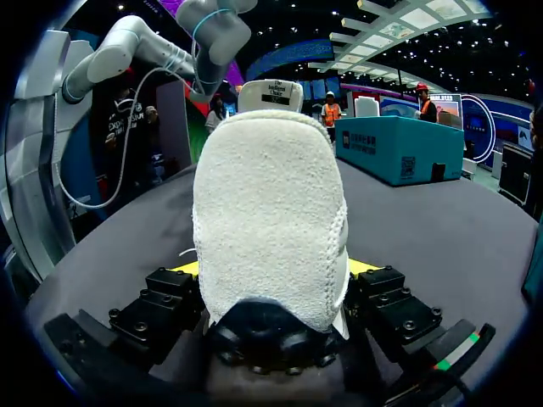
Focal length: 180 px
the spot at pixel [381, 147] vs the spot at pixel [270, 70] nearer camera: The spot at pixel [381, 147]
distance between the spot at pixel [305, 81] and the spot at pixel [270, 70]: 146 cm
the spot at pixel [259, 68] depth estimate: 577 cm
